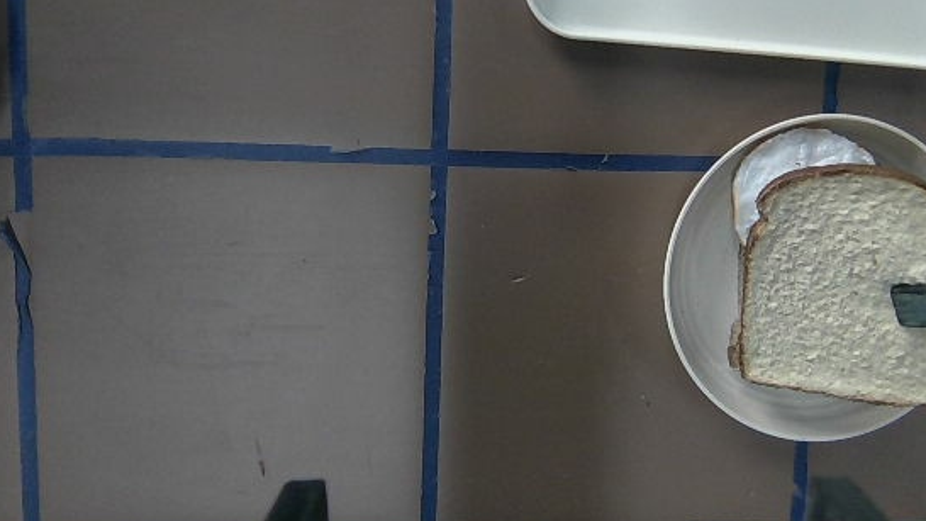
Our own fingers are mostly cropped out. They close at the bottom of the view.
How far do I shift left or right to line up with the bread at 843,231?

Right 0.178 m.

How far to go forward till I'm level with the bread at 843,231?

~0.285 m.

